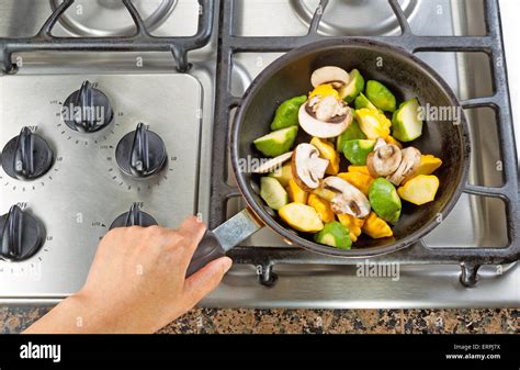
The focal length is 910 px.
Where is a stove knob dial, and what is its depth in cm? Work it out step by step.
Position in the image: (140, 153)
Opposite edges: (120, 166), (161, 139)
Span in pixels = √((161 − 120)² + (166 − 139)²) = 49 px
True span ≈ 5.4 cm
Depth = focal length × true span / span in pixels = 910 × 5.4 / 49 = 100.3 cm
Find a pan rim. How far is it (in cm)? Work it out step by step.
Position in the image: (302, 239)
Opposite edges: (242, 99), (458, 200)
Span in pixels = √((458 − 242)² + (200 − 99)²) = 238 px
True span ≈ 24.0 cm
Depth = focal length × true span / span in pixels = 910 × 24.0 / 238 = 91.8 cm
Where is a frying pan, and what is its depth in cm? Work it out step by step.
Position in the image: (297, 83)
Opposite edges: (192, 259), (455, 99)
Span in pixels = √((455 − 192)² + (259 − 99)²) = 308 px
True span ≈ 33.1 cm
Depth = focal length × true span / span in pixels = 910 × 33.1 / 308 = 97.8 cm
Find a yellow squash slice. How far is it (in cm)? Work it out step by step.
Position in the image: (301, 217)
Opposite edges: (280, 209), (323, 226)
Span in pixels = √((323 − 280)² + (226 − 209)²) = 46 px
True span ≈ 4.8 cm
Depth = focal length × true span / span in pixels = 910 × 4.8 / 46 = 95.0 cm
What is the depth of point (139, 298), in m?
0.909
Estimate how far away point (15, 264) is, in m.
0.999
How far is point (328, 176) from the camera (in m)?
0.986
